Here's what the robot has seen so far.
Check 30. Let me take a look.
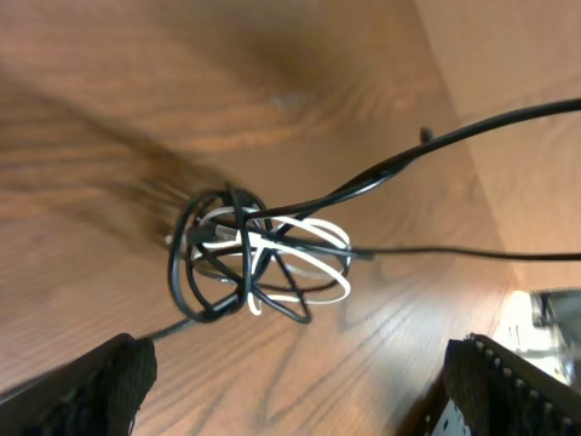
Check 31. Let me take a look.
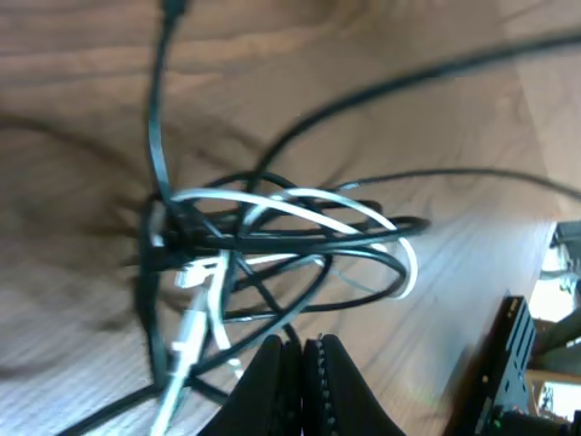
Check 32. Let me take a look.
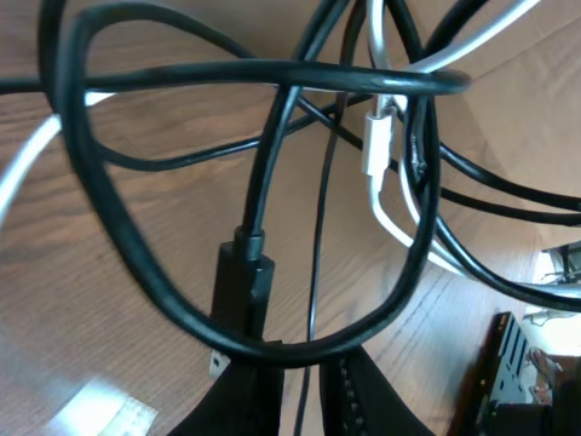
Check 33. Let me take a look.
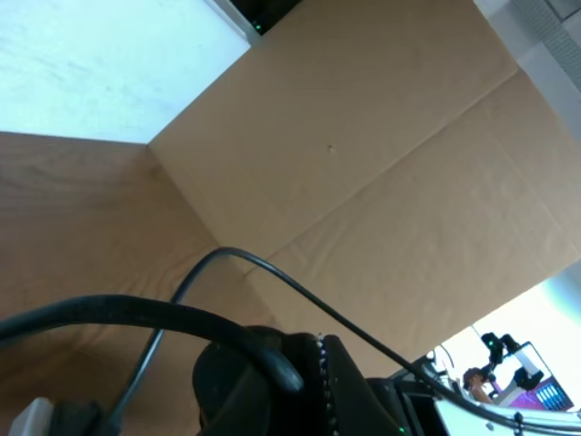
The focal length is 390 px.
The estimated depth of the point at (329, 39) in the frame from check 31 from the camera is 13.1 in.
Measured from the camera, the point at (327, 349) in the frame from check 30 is 16.3 in away.
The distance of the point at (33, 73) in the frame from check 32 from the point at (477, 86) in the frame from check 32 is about 31.5 in.
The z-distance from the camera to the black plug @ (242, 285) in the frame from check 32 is 3.7 in.
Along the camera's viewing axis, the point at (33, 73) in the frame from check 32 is 10.9 in out.
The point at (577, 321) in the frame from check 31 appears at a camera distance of 67.1 in.
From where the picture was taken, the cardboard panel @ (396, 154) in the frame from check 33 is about 34.3 in away.
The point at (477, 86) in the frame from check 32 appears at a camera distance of 31.9 in.
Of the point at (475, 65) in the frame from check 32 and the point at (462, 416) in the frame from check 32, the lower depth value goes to the point at (462, 416) in the frame from check 32.
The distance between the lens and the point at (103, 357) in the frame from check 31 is 7.3 in.
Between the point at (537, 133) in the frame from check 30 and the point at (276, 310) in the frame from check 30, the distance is 26.2 in.
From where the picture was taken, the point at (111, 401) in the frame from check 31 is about 7.3 in away.
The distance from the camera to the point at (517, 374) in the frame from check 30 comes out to 2.9 in.
